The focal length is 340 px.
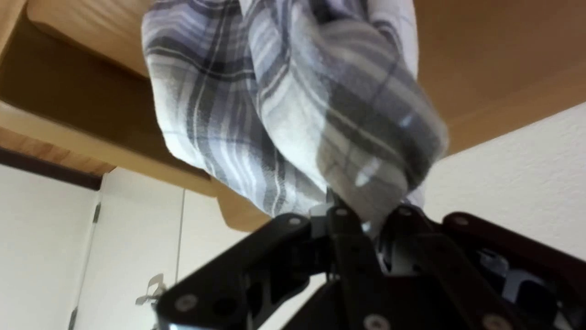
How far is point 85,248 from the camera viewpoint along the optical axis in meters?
1.95

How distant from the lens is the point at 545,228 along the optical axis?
0.67 m

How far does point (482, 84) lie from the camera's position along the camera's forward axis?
683 mm

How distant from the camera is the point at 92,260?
183.5 cm

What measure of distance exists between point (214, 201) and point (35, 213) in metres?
1.28

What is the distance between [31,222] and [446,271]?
7.626 ft

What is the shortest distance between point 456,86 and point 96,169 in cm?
223.0

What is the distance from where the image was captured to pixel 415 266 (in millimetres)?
102

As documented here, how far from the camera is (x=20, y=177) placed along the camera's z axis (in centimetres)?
194.2

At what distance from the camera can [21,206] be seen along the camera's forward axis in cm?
186.3

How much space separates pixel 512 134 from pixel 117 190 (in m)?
1.97

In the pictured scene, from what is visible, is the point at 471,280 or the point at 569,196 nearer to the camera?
the point at 471,280

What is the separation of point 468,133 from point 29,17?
1092 millimetres

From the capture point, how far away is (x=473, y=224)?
117 mm

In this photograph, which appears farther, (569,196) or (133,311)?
(133,311)

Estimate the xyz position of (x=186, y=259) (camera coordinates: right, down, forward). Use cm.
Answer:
(-41.6, 35.9, 129.5)

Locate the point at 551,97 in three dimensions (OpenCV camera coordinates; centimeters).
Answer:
(51.4, -13.7, 67.3)

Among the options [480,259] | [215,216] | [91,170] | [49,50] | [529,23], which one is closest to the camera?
[480,259]

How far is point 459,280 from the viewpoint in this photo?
0.275 ft

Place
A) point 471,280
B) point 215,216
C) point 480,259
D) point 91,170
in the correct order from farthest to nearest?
1. point 91,170
2. point 215,216
3. point 480,259
4. point 471,280

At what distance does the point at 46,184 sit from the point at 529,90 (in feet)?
7.83

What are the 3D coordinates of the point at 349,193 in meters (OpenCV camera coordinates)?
(0.022, 0.011, 0.132)

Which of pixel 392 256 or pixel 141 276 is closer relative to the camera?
pixel 392 256
